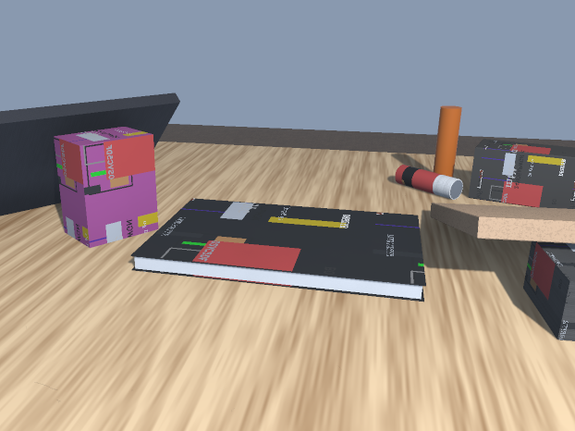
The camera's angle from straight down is 71°.
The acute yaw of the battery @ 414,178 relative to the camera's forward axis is 39°.
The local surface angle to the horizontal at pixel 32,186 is 47°.
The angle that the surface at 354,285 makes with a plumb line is 0°.
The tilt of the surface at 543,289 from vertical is 0°.
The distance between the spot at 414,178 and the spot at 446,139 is 2 inches.
